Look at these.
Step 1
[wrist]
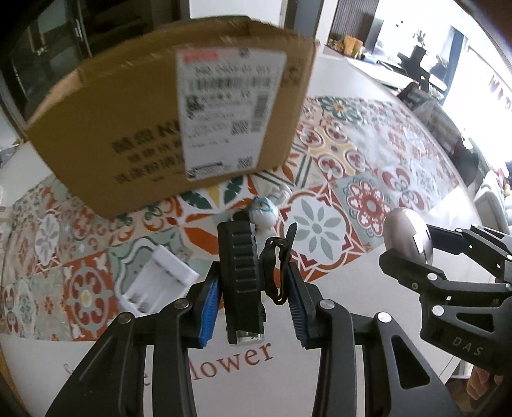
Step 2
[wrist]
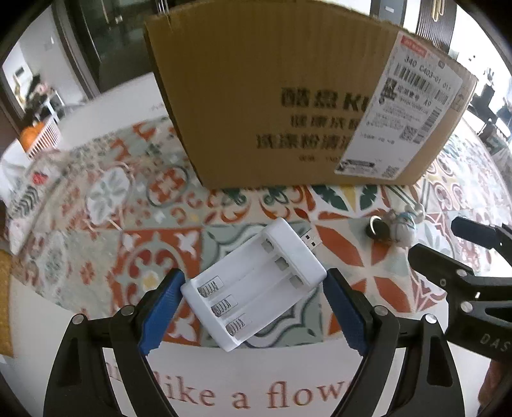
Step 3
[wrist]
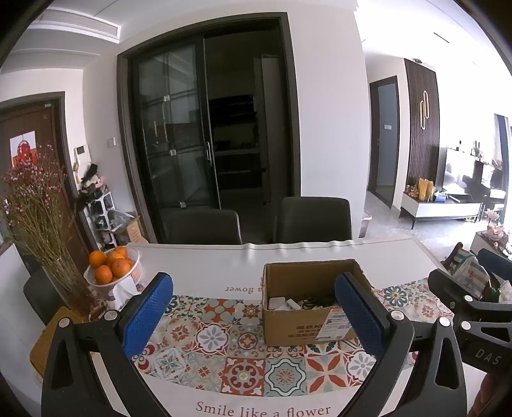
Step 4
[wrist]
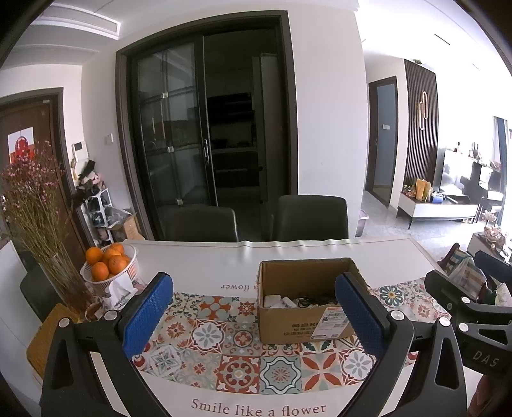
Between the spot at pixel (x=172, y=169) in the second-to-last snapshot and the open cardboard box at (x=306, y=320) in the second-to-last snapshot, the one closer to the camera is the open cardboard box at (x=306, y=320) in the second-to-last snapshot.
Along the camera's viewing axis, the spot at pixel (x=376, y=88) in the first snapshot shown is 411 mm out.
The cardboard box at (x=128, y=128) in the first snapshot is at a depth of 109 mm.
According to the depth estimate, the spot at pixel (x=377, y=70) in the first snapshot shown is 1720 mm from the camera.
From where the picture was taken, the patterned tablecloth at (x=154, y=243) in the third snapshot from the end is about 164 mm away.
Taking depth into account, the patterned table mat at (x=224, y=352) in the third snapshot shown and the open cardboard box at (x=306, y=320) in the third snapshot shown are 224 mm apart.
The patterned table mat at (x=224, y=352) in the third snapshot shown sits 396 mm from the camera.
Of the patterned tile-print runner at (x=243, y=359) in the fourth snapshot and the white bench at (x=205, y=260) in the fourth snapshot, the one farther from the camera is the white bench.
